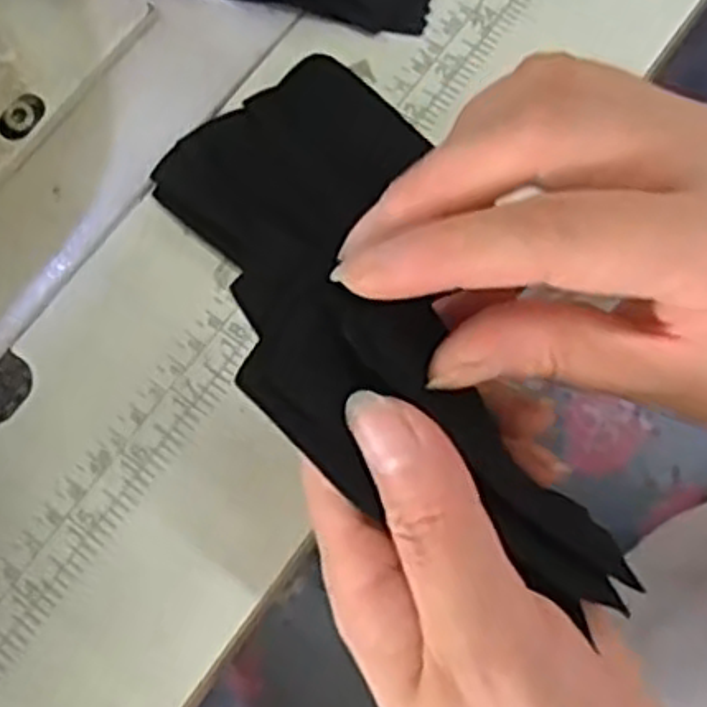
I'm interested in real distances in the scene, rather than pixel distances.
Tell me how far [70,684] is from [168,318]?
11.5 cm

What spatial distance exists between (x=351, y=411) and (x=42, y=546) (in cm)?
13.0

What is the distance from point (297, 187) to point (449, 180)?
11.5 centimetres

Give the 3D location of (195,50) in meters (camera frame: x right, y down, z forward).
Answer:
(-0.058, -0.110, 0.336)

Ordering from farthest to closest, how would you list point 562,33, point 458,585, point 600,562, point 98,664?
1. point 562,33
2. point 98,664
3. point 600,562
4. point 458,585

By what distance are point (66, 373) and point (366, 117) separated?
133 millimetres

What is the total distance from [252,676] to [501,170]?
1.007 ft

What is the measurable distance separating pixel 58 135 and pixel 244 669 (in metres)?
0.254

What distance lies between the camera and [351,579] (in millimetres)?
221

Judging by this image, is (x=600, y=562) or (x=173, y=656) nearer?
(x=600, y=562)

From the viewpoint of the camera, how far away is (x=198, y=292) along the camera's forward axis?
1.032ft

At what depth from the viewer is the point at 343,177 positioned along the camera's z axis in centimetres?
31.7

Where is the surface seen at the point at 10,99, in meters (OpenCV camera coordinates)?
(-0.117, -0.086, 0.311)

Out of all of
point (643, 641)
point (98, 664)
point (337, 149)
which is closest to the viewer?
point (98, 664)

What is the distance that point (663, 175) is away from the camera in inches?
8.06

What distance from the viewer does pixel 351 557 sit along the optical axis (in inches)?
8.74

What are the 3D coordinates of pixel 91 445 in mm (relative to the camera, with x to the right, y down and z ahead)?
(-83, 29, 299)

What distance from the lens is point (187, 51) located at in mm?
335

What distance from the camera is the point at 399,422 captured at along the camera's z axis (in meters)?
0.212

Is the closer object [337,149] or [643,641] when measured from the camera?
[337,149]

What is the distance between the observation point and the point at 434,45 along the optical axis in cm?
34.2

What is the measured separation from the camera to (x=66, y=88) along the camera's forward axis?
31.6 centimetres

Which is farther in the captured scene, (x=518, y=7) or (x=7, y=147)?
(x=518, y=7)
